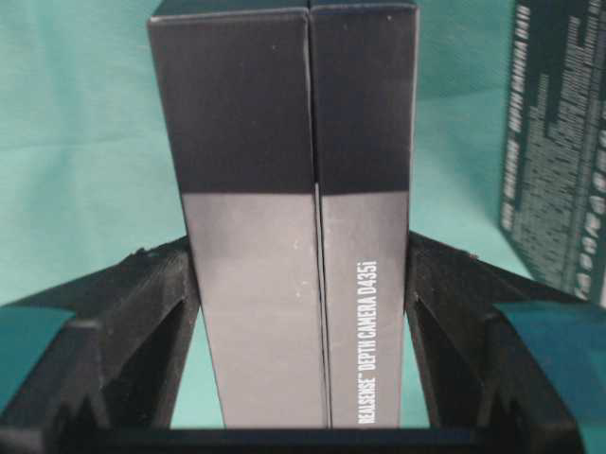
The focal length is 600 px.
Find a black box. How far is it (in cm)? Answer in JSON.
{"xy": [232, 65], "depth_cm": 12.0}
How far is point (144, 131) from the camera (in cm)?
25.3
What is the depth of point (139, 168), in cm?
26.1
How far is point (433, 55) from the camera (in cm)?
25.1
